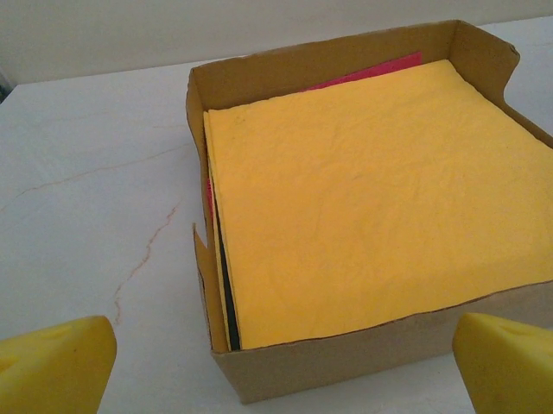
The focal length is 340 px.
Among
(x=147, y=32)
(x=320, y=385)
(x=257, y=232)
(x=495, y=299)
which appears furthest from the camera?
(x=147, y=32)

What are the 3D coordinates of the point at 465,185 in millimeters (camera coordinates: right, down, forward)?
(106, -12, 190)

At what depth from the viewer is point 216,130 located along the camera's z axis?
244mm

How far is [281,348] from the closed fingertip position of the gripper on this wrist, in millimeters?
13

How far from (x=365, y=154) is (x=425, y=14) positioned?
29.6 centimetres

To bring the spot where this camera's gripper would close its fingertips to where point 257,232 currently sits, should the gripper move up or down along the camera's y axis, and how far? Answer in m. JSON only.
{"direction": "up", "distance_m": 0.021}

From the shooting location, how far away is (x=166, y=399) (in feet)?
0.488

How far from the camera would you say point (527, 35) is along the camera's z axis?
1.139ft

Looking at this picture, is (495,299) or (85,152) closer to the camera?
(495,299)

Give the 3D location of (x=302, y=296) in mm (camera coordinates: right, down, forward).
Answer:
(12, 41, 156)

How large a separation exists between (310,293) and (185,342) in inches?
2.61

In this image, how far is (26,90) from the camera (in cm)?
36.6

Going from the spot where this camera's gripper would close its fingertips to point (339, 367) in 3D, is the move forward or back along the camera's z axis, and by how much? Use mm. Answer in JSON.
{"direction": "forward", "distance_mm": 34}

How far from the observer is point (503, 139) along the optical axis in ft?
0.696

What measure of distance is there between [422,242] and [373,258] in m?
0.027

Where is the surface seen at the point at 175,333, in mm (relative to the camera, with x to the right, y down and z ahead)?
(-50, 63, 169)

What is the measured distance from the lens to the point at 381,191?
194mm

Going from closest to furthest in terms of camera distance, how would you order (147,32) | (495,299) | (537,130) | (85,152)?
(495,299)
(537,130)
(85,152)
(147,32)

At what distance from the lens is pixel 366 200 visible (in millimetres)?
190

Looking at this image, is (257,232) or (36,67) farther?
(36,67)

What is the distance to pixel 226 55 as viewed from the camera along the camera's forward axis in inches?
16.25

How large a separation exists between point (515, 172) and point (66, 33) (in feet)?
1.486

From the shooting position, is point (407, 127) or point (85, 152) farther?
point (85, 152)

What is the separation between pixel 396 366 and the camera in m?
0.149

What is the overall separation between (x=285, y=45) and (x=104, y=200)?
29.0 centimetres

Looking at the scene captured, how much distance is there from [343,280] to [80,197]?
0.195m

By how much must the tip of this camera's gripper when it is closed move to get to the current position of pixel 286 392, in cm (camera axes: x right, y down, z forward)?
(0.2, 4.4, 4.9)
